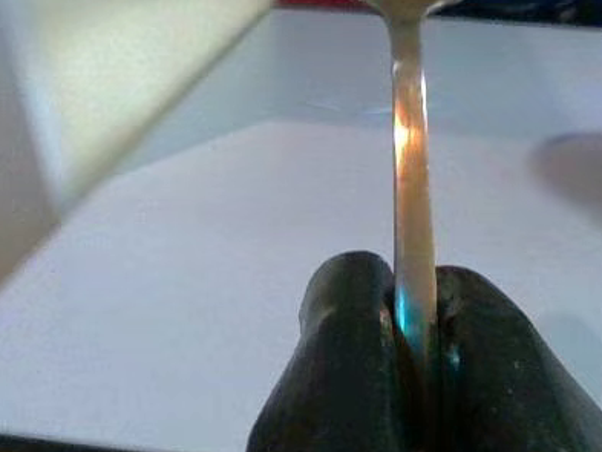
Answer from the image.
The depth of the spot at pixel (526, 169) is 15.8 inches.
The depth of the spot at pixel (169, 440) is 8.9 inches.
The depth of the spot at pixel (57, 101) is 14.3 inches.
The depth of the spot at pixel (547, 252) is 12.6 inches.
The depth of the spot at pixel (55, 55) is 14.0 inches.
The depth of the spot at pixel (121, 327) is 11.0 inches.
